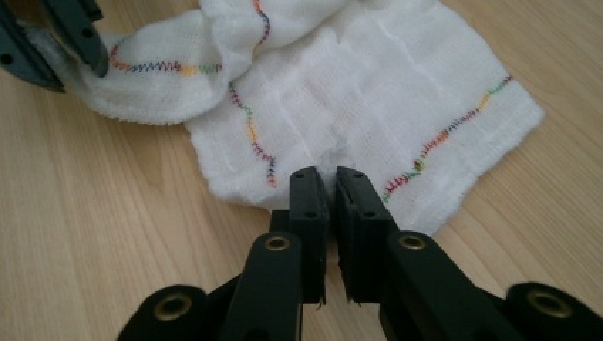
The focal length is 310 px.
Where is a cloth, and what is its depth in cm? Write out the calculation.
Position in the image: (364, 85)
Edges: (118, 116), (541, 116)
Size in the image = 541 − 118 = 423 px
True size ≈ 22.7 cm
Distance from the camera = focal length × true size ÷ size in the image = 310 × 22.7 ÷ 423 = 16.6 cm
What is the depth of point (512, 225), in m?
0.15
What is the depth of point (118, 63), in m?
0.14
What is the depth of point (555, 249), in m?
0.15
